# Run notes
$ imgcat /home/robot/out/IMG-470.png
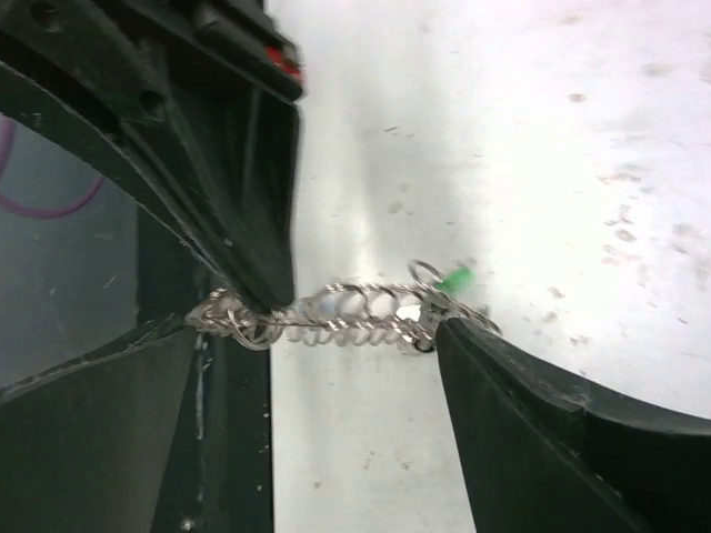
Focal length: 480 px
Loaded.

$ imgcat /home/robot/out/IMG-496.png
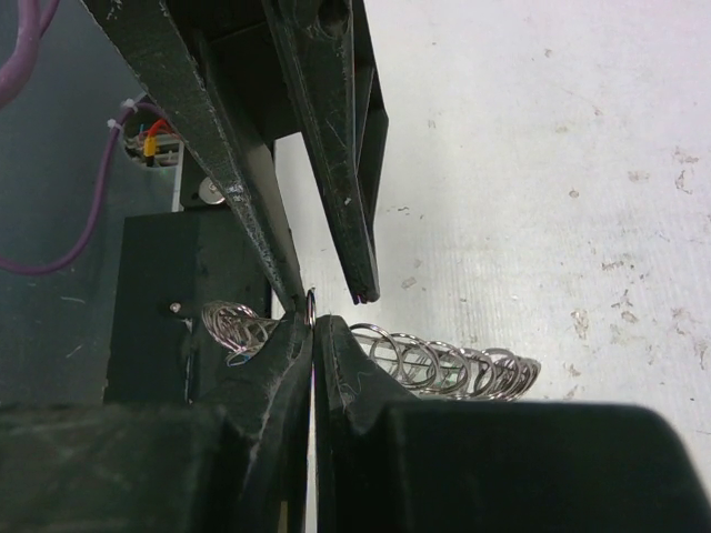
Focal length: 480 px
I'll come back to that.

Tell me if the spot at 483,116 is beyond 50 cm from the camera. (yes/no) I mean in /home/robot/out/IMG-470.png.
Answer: No.
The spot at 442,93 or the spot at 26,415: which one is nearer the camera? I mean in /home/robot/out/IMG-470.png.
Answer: The spot at 26,415.
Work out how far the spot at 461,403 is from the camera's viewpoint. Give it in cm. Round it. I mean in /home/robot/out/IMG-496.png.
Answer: 4 cm.
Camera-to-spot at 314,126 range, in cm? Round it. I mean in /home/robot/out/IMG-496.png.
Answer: 13 cm.
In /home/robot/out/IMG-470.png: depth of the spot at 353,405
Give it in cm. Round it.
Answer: 37 cm.
